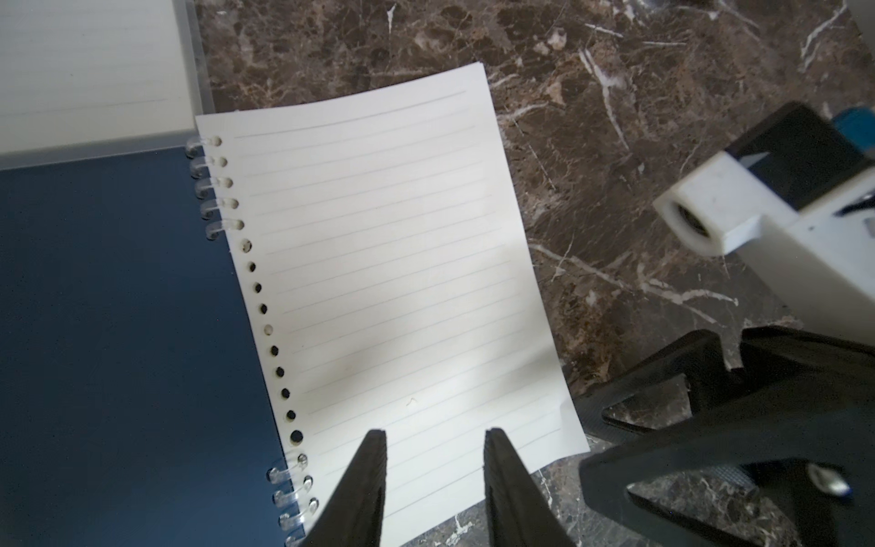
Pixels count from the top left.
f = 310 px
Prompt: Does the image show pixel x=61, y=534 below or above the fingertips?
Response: Below

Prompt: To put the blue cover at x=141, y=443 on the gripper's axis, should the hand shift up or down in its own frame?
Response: Down

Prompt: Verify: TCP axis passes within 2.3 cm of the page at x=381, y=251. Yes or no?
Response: No

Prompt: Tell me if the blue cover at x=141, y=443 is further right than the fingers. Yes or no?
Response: No

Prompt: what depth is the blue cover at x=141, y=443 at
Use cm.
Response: ~13.3 cm

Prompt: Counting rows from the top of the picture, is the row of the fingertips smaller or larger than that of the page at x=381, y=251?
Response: Larger

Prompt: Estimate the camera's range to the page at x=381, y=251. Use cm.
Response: ~16.3 cm

